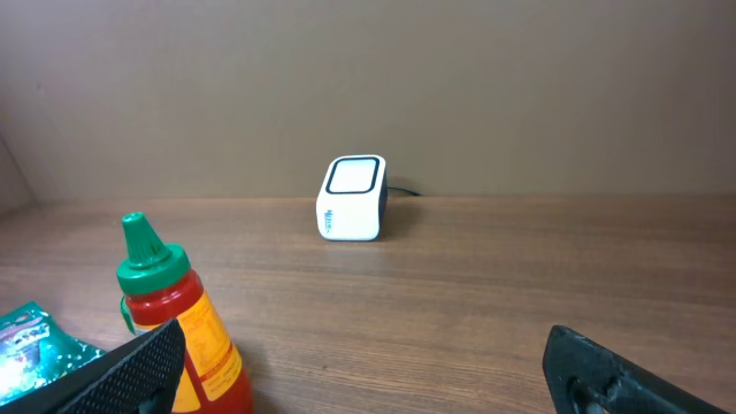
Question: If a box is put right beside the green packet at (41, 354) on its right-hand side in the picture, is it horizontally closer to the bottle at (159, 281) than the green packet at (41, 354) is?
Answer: yes

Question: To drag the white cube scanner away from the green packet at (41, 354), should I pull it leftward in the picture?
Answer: no

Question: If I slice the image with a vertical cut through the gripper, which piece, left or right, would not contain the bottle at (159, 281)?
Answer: right

